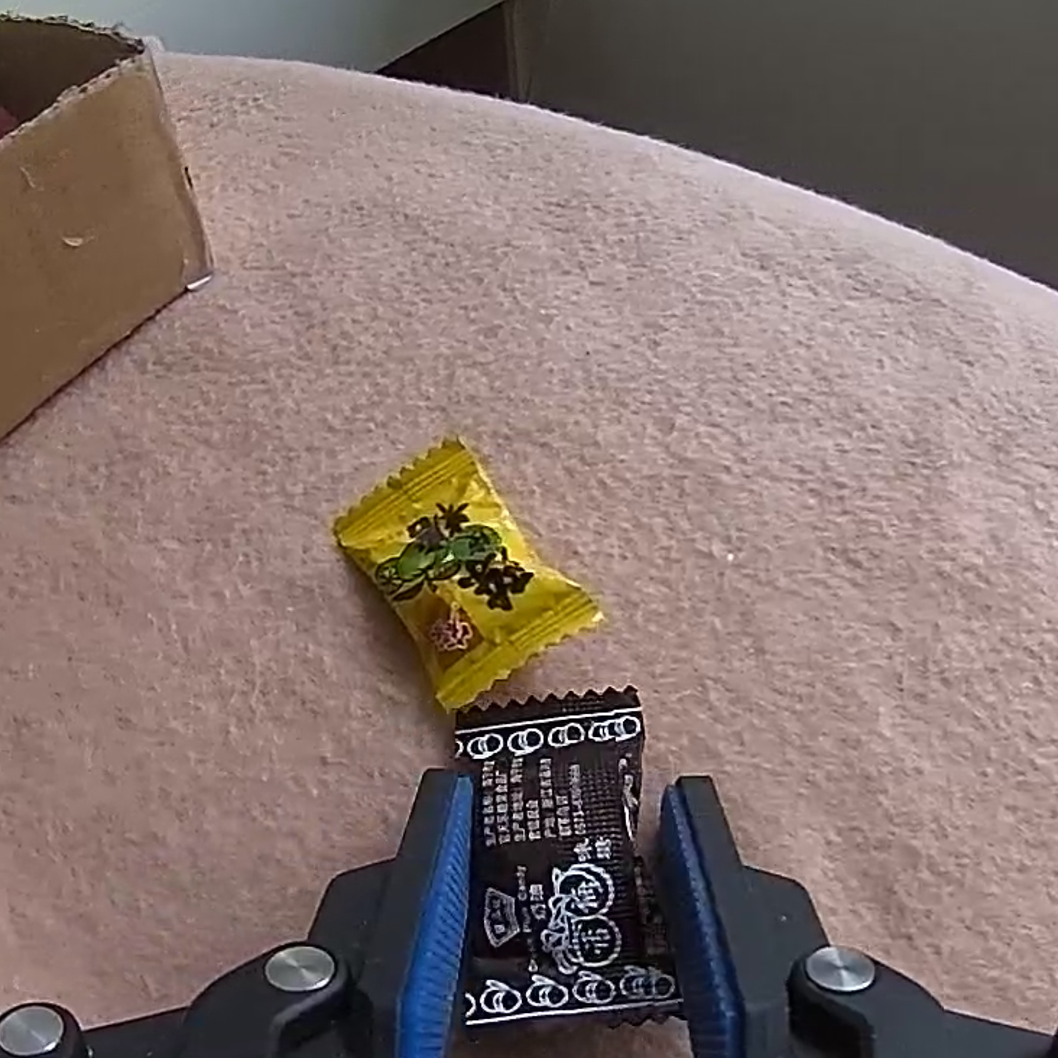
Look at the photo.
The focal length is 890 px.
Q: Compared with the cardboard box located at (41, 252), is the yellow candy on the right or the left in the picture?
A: right
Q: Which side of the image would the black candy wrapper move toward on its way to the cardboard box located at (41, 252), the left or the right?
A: left
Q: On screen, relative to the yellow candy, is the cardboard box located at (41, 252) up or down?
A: up
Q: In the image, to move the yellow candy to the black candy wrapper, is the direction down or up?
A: down
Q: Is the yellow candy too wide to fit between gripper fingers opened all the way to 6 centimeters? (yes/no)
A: no
